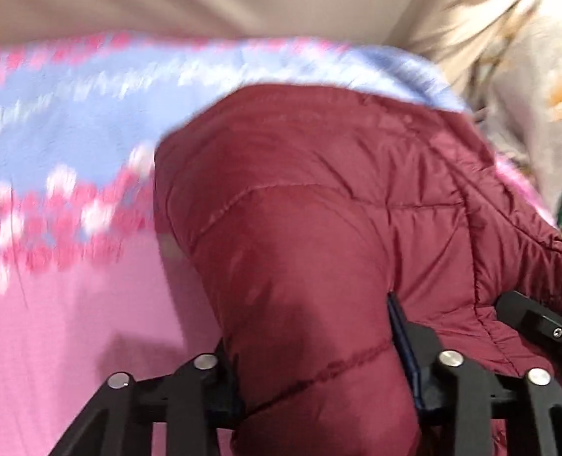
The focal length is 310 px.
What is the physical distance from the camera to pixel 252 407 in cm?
7.1

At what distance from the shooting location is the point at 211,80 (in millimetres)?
386

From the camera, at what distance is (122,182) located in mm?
283

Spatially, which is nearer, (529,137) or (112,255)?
(112,255)

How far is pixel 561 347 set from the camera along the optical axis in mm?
100

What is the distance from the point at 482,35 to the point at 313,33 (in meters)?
0.382

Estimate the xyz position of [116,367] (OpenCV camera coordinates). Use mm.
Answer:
(-123, 99, 183)

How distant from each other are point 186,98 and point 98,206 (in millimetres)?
175

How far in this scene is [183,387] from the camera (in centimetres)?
6.8

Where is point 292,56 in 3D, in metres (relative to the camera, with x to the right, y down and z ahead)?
(0.011, -0.303, 0.484)

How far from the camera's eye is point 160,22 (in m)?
0.386

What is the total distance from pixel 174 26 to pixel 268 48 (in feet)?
0.574

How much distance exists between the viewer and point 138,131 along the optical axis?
30.9 centimetres

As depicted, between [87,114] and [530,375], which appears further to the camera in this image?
[87,114]

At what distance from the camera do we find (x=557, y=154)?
1.365 ft

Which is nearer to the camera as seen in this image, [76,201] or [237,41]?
[76,201]

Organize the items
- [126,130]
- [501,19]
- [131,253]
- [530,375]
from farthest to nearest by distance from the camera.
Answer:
1. [501,19]
2. [126,130]
3. [131,253]
4. [530,375]

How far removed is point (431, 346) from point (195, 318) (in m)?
0.187

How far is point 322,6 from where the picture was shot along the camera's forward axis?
1.460 feet

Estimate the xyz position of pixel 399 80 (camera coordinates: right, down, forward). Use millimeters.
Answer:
(217, -284, 505)

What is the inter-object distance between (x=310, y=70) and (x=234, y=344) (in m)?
0.500

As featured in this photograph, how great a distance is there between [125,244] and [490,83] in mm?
726

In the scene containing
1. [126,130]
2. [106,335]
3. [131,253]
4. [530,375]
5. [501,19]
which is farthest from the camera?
[501,19]
